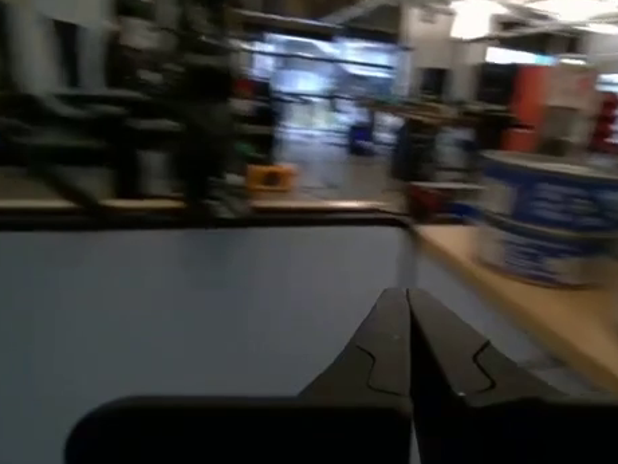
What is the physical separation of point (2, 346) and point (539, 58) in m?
5.839

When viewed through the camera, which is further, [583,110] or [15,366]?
[583,110]

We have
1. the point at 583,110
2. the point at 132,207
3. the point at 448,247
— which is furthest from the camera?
the point at 583,110

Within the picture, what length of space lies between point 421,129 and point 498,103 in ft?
3.019

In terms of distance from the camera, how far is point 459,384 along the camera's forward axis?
0.060 meters

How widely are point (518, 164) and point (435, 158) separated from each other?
5042 mm

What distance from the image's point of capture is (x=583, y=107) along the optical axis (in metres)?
4.862

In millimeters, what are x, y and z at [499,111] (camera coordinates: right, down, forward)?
(2187, -1377, 4803)

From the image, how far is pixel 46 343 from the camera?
414 mm

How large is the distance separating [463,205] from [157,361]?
10.176 feet

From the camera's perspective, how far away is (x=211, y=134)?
21.75 inches

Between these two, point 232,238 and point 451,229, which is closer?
point 451,229

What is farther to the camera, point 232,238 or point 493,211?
point 232,238

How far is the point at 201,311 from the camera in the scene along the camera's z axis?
47.8cm

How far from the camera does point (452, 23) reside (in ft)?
16.641

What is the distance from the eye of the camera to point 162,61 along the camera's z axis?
599 mm

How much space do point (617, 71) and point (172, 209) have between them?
18.369ft

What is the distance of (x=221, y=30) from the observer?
0.604 meters

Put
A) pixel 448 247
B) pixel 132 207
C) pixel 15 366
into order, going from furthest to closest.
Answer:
pixel 132 207 → pixel 15 366 → pixel 448 247

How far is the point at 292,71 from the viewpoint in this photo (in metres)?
5.378

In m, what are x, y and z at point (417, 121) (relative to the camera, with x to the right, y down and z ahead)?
(1.278, -1.292, 5.012)

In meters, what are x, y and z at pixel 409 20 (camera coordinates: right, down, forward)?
(1.210, -2.527, 5.121)

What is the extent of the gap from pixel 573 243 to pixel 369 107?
5.417 metres
